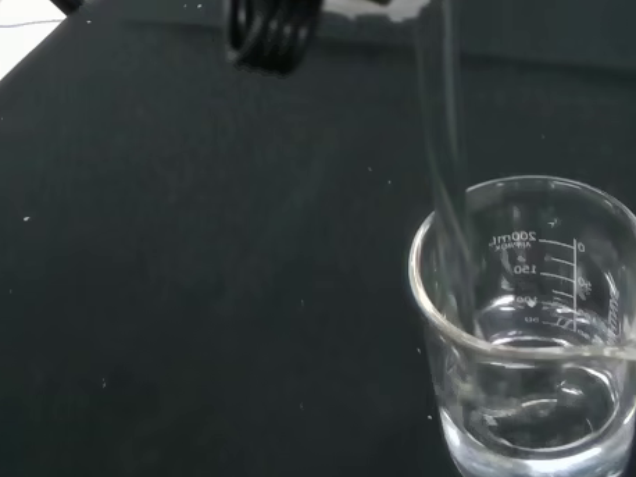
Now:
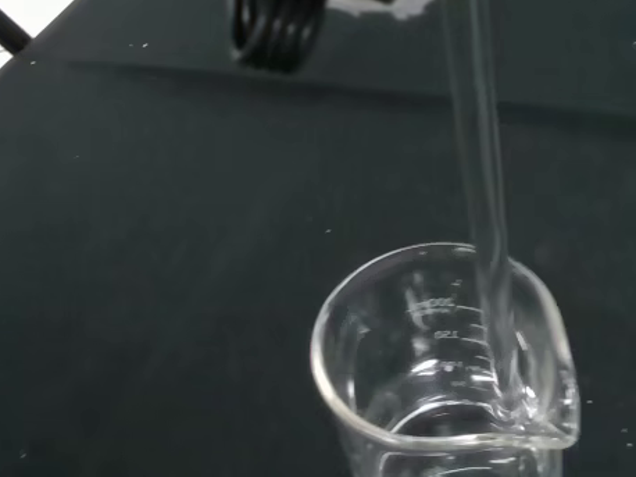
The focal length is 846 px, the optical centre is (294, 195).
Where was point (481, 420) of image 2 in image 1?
hidden
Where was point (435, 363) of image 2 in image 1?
[512, 299]
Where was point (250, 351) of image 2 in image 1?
[319, 292]
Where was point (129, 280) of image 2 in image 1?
[197, 226]
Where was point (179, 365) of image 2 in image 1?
[250, 304]
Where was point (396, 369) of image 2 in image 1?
[475, 301]
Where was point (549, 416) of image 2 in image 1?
out of view
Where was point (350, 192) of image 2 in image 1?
[411, 145]
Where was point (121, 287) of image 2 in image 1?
[189, 232]
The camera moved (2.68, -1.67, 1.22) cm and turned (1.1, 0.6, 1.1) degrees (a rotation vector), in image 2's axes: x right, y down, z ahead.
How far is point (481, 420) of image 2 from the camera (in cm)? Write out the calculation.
Same point in image 1: hidden, so can't triangulate
Depth: about 29.1 cm
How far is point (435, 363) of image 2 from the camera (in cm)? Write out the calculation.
Same point in image 1: (512, 299)
Lens distortion: small
Corrected for the turn = (512, 299) rotated by (-1.1, -0.6, -1.1) degrees = (505, 311)
Disparity in x = 505 - 435 = 70 px
Pixels from centre = 505 - 294 = 211 px
Depth = (focal length * move right - pixels from centre * move ahead) / disparity = (846 * 2.68 - 211 * 1.22) / 70 = (2267.28 - 257.42) / 70 = 2009.86 / 70 = 28.7 cm
